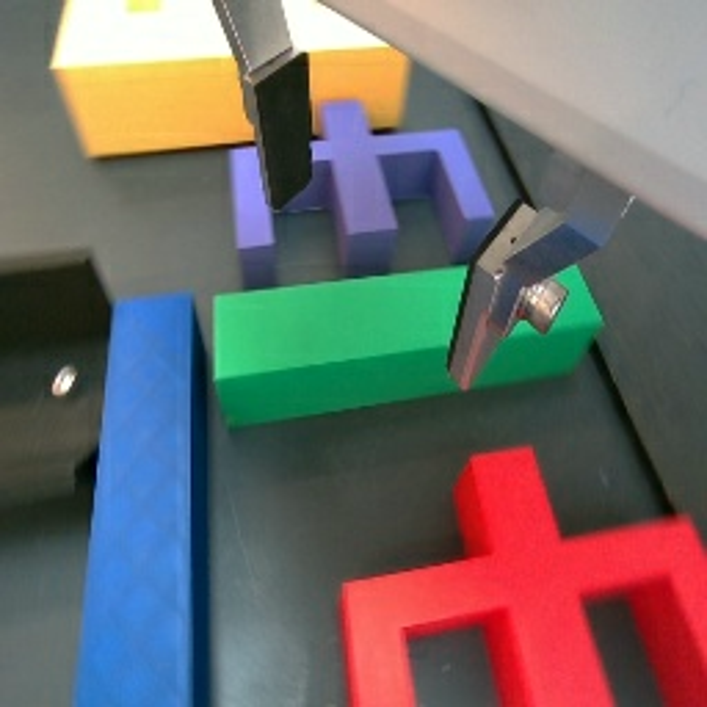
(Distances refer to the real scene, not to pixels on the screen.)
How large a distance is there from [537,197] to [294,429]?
0.689 ft

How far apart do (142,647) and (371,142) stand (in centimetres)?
24.5

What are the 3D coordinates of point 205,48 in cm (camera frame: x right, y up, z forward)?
(-9.1, 14.9, 27.8)

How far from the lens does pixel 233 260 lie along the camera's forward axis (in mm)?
274

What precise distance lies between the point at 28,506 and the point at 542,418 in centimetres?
26.3

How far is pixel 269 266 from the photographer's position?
0.825 ft

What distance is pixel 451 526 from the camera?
21.0cm

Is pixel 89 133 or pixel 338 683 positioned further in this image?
pixel 89 133

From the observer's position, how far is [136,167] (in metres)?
0.30

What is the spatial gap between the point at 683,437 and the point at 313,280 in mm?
210

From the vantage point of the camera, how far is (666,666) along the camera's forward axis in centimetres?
18.2

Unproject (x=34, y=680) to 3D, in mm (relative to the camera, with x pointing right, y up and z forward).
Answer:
(-125, -98, 171)

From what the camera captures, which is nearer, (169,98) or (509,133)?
(169,98)

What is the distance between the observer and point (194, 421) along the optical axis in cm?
19.3

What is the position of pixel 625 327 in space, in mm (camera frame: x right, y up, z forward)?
(161, 11, 246)

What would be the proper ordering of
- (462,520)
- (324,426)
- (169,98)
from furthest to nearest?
1. (169,98)
2. (324,426)
3. (462,520)

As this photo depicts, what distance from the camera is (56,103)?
12.98 inches

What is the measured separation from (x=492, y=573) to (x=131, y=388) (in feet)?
0.54

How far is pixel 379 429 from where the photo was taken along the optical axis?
23.0cm

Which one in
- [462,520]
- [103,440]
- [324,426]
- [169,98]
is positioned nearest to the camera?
[103,440]

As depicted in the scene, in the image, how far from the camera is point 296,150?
0.17m

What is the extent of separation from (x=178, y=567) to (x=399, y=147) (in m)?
0.23

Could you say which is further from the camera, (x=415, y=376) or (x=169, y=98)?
(x=169, y=98)
